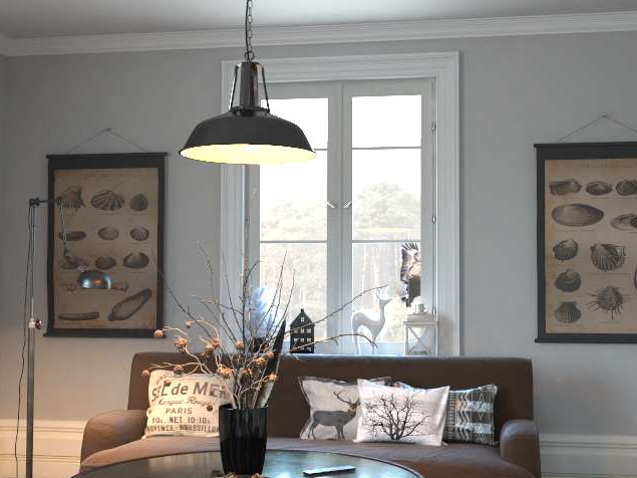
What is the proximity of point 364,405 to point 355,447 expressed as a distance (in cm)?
27

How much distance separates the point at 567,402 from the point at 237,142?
114 inches

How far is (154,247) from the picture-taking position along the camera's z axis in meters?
5.47

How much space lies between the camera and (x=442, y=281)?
5.15 meters

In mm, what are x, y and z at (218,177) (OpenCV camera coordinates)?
(-611, -376, 5457)

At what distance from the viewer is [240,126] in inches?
120

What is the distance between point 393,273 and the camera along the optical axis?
17.3ft

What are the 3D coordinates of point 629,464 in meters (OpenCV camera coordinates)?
(1.73, 1.25, 4.87)

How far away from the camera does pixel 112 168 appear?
554 cm

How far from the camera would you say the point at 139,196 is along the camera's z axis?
550cm

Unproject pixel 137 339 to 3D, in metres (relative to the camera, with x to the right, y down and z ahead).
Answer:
(-1.11, 0.62, 5.50)

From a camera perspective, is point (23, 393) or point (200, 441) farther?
point (23, 393)

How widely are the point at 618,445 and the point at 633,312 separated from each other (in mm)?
746

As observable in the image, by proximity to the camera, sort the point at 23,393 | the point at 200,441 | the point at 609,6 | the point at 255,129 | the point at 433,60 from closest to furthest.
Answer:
the point at 255,129
the point at 200,441
the point at 609,6
the point at 433,60
the point at 23,393

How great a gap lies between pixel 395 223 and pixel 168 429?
5.86ft

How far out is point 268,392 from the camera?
3175 mm

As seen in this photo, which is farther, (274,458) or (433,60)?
(433,60)

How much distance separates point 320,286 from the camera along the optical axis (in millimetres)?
5347

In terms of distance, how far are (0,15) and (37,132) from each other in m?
0.79

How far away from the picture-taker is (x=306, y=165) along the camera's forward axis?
5403 mm

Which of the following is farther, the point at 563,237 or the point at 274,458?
the point at 563,237

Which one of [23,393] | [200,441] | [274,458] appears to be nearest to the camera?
[274,458]

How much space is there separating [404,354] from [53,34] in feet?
9.55
